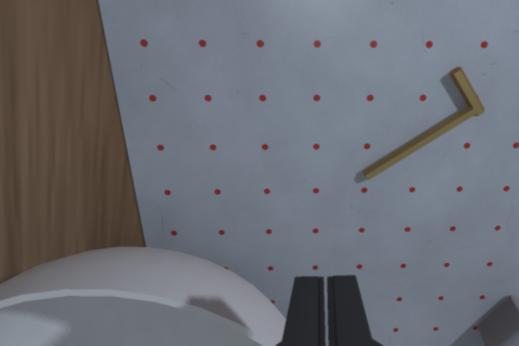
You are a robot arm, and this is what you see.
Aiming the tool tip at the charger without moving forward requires 4 in to the right and 4 in down.
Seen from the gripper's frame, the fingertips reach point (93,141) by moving 4 in to the left, 0 in up and 4 in forward.
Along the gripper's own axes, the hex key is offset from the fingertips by 2 in to the right, 1 in up and 4 in forward.
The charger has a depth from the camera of 10 in.
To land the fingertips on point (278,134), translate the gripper 1 in to the left, 1 in up and 4 in forward.
